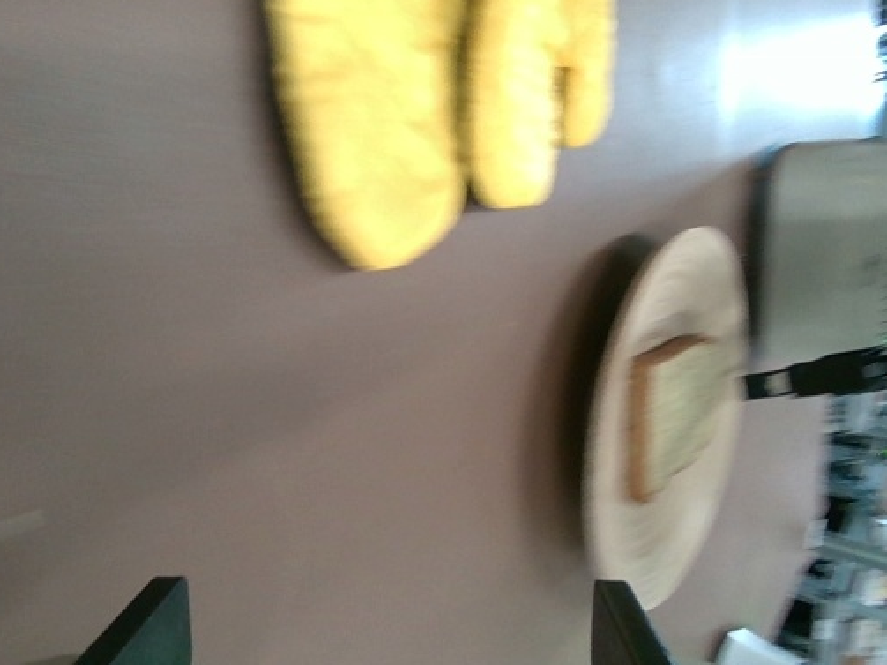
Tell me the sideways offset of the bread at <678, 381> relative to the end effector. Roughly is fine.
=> Best guess: 21 cm to the right.
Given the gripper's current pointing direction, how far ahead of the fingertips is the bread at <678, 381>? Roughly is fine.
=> Approx. 39 cm.
